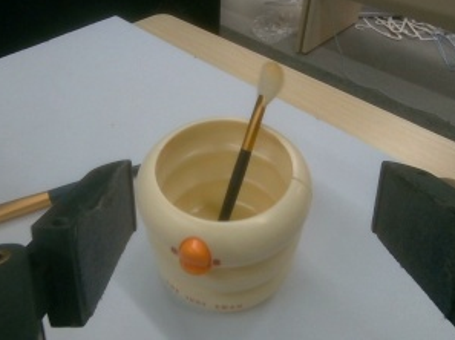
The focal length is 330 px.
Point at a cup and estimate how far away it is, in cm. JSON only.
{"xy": [222, 259], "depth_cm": 16.5}
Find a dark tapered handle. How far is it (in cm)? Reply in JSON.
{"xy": [244, 153], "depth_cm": 19.8}
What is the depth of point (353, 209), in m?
0.289
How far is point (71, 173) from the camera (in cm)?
31.6
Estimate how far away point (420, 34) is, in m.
1.934
